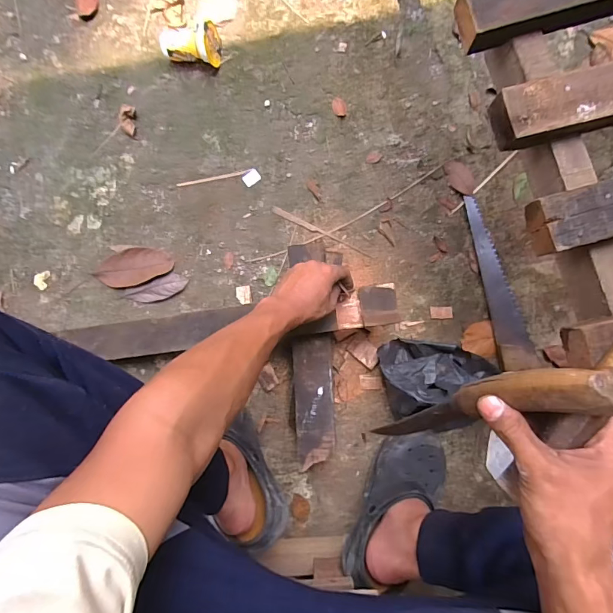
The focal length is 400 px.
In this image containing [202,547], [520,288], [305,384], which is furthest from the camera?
[520,288]

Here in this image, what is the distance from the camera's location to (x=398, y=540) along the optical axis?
1.782ft

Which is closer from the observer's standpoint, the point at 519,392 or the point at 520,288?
the point at 519,392

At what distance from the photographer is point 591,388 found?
0.783ft

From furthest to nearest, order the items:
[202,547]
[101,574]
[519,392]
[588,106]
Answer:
1. [588,106]
2. [202,547]
3. [519,392]
4. [101,574]

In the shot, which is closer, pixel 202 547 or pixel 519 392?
pixel 519 392

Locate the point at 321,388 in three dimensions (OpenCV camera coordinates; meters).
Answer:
(0.023, 0.132, 0.640)

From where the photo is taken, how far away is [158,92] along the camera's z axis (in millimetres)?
758

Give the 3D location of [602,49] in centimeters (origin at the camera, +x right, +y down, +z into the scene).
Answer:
(54.0, -46.9, 73.1)

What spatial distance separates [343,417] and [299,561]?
0.242 m

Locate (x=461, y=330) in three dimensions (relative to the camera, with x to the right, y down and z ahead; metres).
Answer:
(0.282, 0.043, 0.728)

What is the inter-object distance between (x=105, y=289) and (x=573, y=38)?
98.2 cm

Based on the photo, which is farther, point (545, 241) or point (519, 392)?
point (545, 241)

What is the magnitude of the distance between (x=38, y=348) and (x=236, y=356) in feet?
0.487

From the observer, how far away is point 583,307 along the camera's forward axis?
0.463 metres

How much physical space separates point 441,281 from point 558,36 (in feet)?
1.661

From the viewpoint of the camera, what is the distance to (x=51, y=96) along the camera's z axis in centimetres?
75.7

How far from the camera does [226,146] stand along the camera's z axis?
0.751 metres

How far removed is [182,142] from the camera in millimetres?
758

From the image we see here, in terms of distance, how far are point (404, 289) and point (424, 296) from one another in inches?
1.51

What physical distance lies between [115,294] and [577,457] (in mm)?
719

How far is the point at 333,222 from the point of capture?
744 mm

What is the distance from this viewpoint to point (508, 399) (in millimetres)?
288
